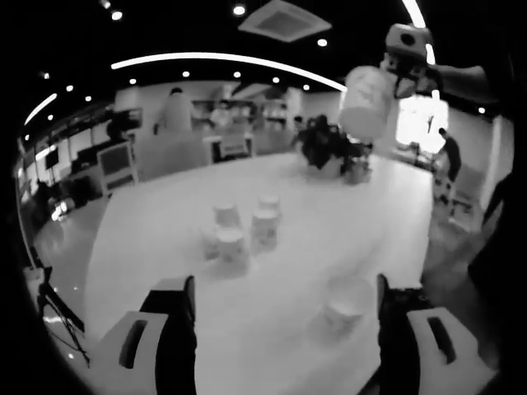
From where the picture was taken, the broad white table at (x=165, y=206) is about 0.554 m away.
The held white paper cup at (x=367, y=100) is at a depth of 0.142 m.
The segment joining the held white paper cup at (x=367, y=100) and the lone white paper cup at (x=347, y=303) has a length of 0.235 m.
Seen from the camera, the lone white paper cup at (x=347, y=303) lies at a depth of 0.186 m.
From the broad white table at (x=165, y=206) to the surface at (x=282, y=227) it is 0.454 m.
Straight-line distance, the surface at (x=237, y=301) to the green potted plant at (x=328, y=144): 0.699 m.
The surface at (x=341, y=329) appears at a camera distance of 0.209 m.
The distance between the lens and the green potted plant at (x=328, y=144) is 0.736 m.
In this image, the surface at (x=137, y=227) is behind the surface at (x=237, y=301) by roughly 0.158 m.
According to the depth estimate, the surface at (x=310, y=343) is 0.196 m from the camera.
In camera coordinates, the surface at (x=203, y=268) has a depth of 0.322 m.
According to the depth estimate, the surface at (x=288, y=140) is 3.220 m from the camera.
